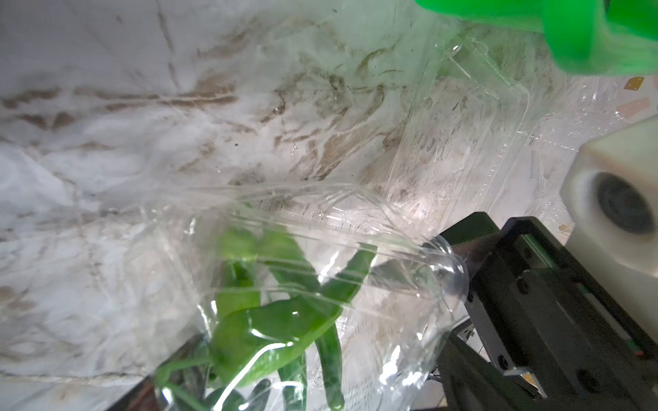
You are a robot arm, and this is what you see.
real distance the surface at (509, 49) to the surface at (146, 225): 304 millimetres
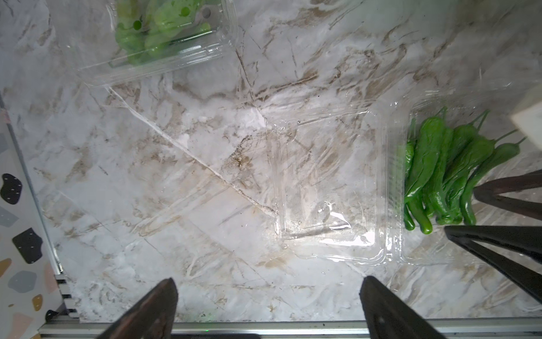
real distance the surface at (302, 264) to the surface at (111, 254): 299 millimetres
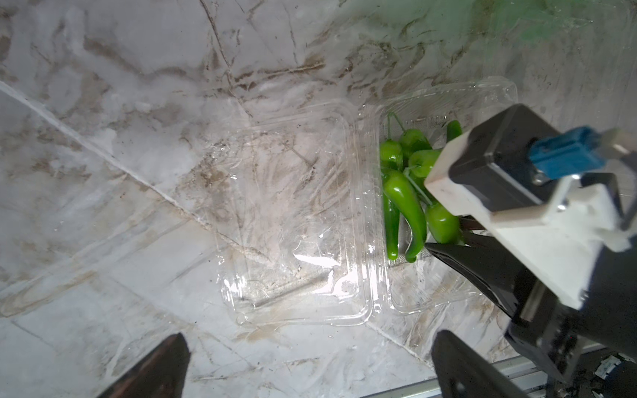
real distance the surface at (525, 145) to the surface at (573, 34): 280 millimetres
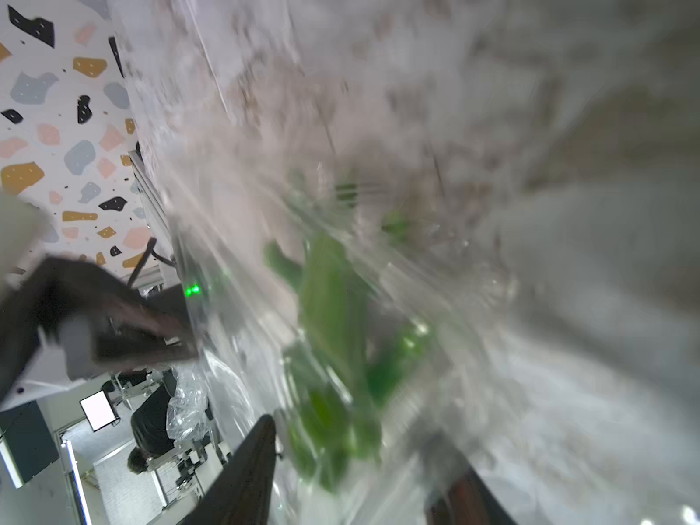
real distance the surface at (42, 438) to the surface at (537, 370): 1100 millimetres
